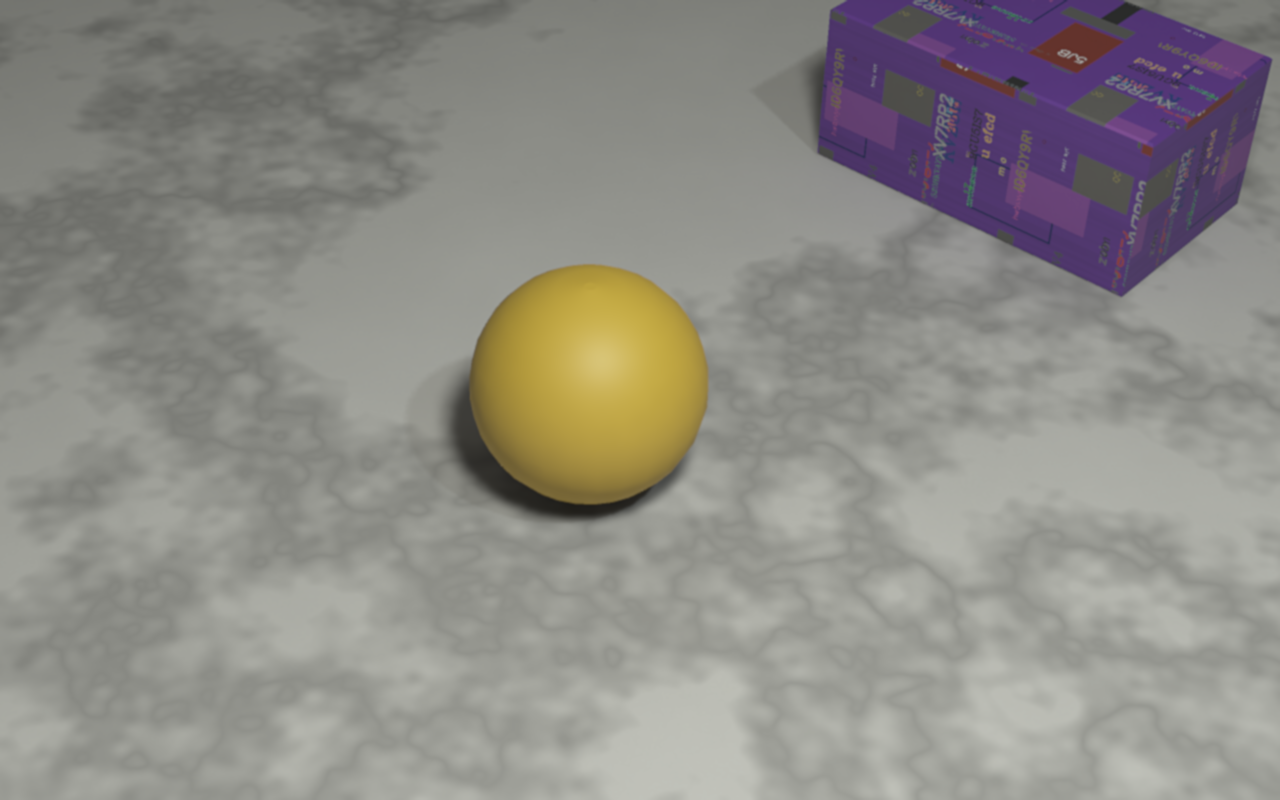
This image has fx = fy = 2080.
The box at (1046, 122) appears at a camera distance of 661 mm.
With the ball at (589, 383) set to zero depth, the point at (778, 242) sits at 148 mm.
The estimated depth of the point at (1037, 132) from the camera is 665 mm.
